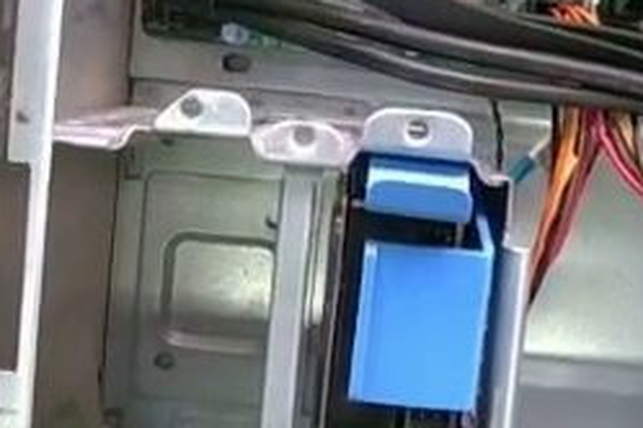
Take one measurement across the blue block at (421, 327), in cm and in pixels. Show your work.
Physical span ≈ 2.6 cm
Edge pixels: (412, 408), (430, 250)
Apparent span = √((430 − 412)² + (408 − 250)²) = 159 px
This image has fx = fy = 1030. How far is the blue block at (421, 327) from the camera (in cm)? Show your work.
Depth = focal length × physical span ÷ apparent span = 1030 × 2.6 ÷ 159 = 16.8 cm
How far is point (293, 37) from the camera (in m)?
0.240
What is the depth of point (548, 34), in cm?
23.4
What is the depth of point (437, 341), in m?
0.165
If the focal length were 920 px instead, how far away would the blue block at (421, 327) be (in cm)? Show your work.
Depth = focal length × physical span ÷ apparent span = 920 × 2.6 ÷ 159 = 15.0 cm
